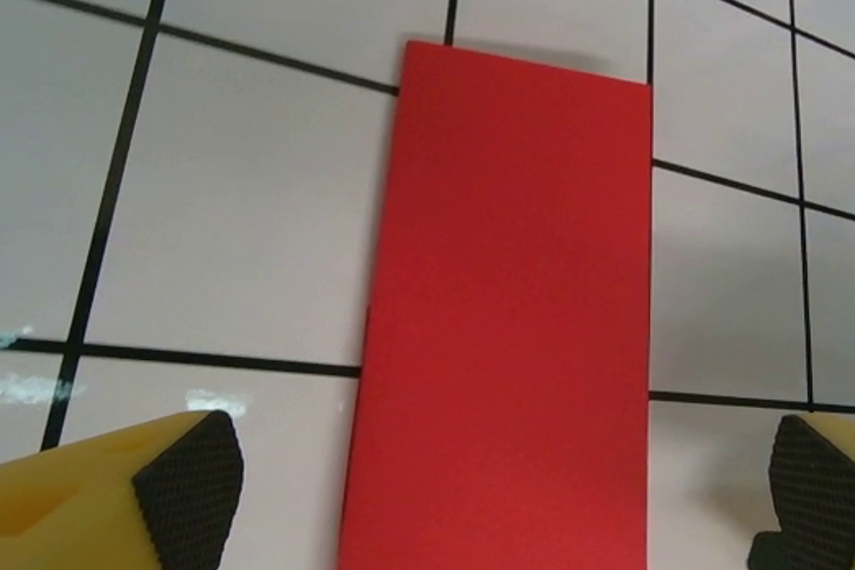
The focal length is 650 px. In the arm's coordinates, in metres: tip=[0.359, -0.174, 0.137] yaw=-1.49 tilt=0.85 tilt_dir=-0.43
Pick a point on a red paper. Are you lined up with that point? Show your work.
Red paper: at (497, 472)
Where the gripper would land if it went straight down: (305, 407)
Error right in the picture ≈ 0.055 m
Error up in the picture ≈ -0.019 m
Picture right, in the arm's axes = (cos(yaw), sin(yaw)) = (cos(-1.49), sin(-1.49)) = (0.081, -0.997)
Picture up, in the arm's axes = (-sin(yaw), cos(yaw)) = (0.997, 0.081)
Move = error right · picture right + error up · picture up = 0.055 · (0.081, -0.997) + (-0.019) · (0.997, 0.081) = (-0.014, -0.056) m
Goal = tip + move = (0.359, -0.174) + (-0.014, -0.056) = (0.345, -0.230) m
Length of the move = √((-0.014)² + (-0.056)²) = 0.058 m
Lined up (within 0.02 m)? 0.058 ≥ 0.02, so no
